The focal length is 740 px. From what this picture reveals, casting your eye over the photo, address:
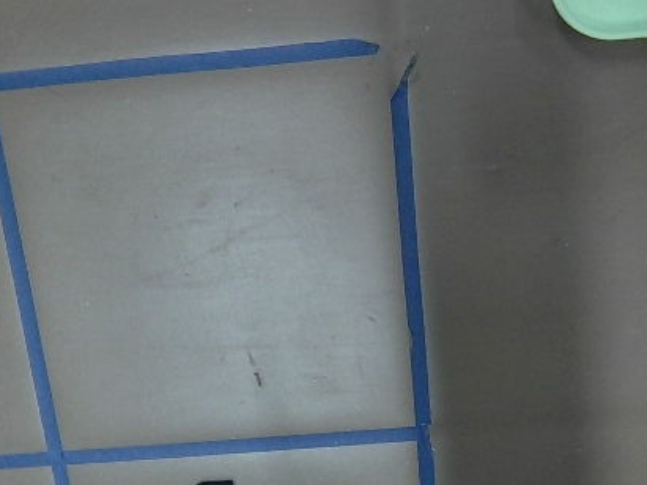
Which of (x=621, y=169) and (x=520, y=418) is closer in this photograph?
(x=621, y=169)

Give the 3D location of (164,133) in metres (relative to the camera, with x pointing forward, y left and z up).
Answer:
(0.440, 0.092, 0.063)

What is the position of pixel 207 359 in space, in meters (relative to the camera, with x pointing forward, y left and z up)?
(0.470, 0.073, -0.074)

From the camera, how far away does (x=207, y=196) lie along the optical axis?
44.6 cm

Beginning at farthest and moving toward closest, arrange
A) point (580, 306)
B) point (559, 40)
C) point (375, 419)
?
point (375, 419)
point (580, 306)
point (559, 40)

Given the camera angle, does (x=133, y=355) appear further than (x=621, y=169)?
Yes

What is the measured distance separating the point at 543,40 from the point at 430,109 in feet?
0.24

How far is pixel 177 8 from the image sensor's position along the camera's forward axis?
1.390 ft

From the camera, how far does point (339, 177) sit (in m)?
0.43

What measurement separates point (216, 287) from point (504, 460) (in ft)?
0.70

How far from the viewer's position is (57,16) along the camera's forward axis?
432mm

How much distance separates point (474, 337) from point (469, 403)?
4.4 cm

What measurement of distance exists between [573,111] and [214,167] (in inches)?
8.29

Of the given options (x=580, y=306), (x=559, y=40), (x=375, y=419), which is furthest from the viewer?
(x=375, y=419)

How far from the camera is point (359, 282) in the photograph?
0.45m

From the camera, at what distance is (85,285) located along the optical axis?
46.7 centimetres

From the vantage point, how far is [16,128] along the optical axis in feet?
1.47

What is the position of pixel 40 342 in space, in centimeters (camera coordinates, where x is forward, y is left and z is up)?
(47.9, 17.7, -6.3)

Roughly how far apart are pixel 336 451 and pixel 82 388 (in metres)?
0.17

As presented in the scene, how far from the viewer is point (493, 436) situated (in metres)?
0.46

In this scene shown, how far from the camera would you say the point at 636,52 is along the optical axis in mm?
401

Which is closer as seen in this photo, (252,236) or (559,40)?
(559,40)

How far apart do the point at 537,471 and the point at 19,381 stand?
1.107ft
